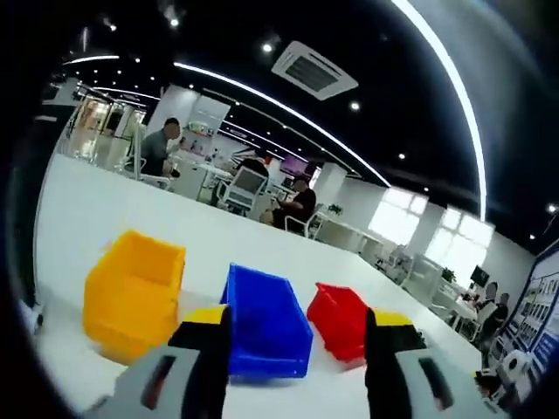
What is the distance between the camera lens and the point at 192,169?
2511mm

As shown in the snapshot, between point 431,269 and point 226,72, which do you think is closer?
point 431,269

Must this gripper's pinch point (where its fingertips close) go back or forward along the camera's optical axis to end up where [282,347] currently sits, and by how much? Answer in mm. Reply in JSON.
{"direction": "forward", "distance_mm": 104}

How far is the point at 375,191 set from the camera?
547.4 centimetres

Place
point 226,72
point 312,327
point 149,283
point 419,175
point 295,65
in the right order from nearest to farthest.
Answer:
point 149,283
point 312,327
point 295,65
point 226,72
point 419,175

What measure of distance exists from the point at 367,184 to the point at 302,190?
4.108 meters

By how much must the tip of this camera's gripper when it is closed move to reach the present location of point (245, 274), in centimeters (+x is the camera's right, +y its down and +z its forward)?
(-7.6, 3.4, 17.1)

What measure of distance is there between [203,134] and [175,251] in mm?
3634

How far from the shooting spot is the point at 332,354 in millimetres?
273

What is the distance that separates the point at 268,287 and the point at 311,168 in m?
2.952

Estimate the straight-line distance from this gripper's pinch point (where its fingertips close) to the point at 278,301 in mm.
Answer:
193

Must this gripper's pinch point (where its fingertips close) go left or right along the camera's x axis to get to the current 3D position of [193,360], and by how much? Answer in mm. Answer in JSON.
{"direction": "left", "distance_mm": 35}

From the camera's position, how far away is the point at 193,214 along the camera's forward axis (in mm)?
614

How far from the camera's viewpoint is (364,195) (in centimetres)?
572.5

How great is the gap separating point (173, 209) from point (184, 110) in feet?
13.878

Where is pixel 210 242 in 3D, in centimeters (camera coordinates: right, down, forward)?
(-23.3, 5.1, 48.9)

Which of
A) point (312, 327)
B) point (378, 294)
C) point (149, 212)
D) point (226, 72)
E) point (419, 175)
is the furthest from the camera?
point (419, 175)

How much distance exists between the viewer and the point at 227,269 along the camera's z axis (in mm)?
407

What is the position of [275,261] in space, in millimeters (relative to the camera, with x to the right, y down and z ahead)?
(-55, 118, 581)

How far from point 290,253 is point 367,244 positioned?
4285 mm

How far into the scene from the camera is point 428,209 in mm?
4076

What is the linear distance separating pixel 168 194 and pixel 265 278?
25.59 inches

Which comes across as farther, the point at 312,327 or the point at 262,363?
the point at 312,327

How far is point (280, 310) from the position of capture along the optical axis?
281 millimetres

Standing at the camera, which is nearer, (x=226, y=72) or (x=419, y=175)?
(x=226, y=72)

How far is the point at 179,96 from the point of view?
2.991 meters

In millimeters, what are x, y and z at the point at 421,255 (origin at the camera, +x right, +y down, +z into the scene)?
(1255, 302, 1465)
